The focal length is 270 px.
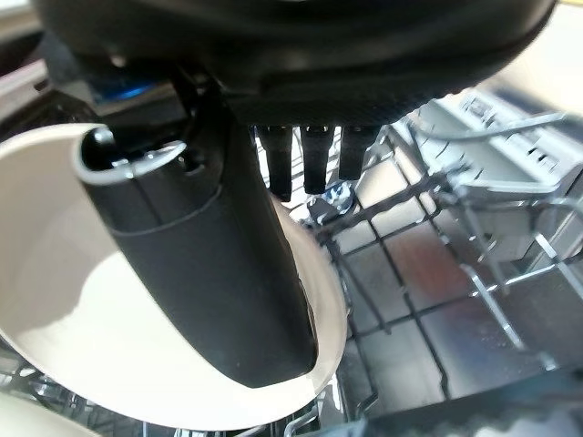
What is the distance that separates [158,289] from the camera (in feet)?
0.213

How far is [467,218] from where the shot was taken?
0.199 m

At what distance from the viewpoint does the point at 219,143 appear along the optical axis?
0.053m

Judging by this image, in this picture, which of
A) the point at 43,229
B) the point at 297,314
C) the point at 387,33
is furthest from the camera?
the point at 43,229

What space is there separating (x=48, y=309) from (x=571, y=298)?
32.4 centimetres

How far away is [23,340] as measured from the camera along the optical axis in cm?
16.4

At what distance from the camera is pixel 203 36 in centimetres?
4.2

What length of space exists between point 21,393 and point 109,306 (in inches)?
5.65

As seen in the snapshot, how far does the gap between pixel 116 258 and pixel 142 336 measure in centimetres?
6.4

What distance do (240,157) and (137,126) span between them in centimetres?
2.0

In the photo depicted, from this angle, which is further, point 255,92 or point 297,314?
point 297,314

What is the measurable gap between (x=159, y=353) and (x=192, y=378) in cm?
3.0

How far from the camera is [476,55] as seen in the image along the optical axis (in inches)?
1.79

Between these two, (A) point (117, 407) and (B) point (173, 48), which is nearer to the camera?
(B) point (173, 48)

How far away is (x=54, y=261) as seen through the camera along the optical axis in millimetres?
164

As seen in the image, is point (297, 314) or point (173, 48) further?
point (297, 314)

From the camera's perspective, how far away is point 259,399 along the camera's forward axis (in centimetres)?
18.8

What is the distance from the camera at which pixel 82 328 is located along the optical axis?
0.188 meters

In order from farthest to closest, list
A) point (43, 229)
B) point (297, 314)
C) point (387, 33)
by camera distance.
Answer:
1. point (43, 229)
2. point (297, 314)
3. point (387, 33)

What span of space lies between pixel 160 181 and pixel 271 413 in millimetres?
189

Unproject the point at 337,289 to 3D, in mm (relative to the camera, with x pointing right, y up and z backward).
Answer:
(21, -28, -122)

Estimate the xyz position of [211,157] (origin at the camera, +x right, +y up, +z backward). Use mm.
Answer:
(-15, 13, -52)

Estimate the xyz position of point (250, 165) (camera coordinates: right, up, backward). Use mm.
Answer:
(-9, 14, -62)
